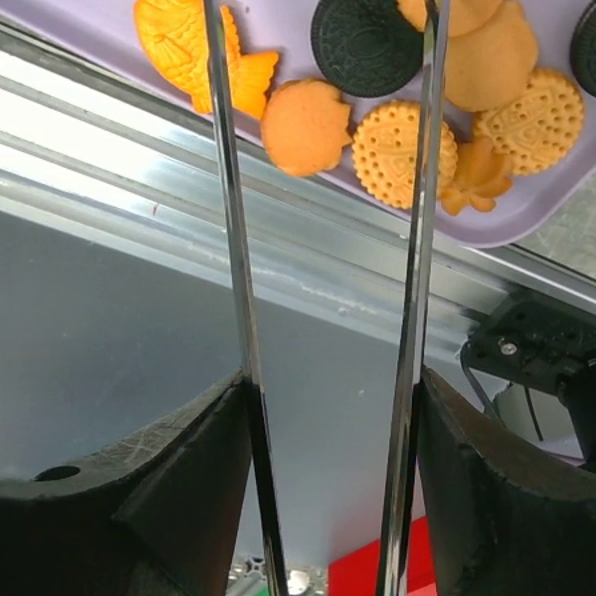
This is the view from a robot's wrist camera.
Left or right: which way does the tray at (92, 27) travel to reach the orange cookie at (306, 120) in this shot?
right
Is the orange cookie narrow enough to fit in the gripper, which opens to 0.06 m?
yes
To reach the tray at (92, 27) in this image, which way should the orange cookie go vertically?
up
